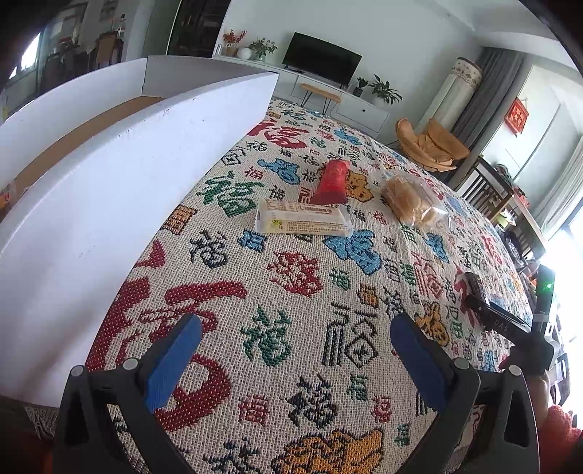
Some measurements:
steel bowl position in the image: steel bowl not visible
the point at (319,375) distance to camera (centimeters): 14.2
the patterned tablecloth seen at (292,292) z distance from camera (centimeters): 17.7
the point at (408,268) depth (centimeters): 24.9
